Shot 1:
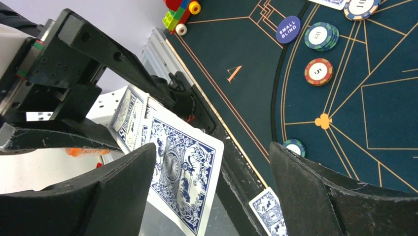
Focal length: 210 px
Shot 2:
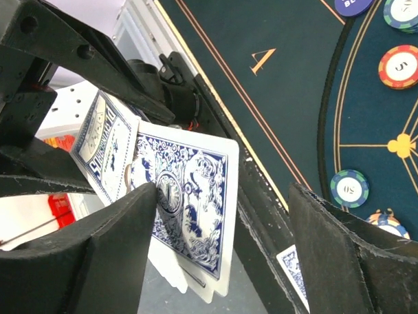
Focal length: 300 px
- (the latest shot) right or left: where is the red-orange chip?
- Right.
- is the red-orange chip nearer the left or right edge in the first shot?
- Right.
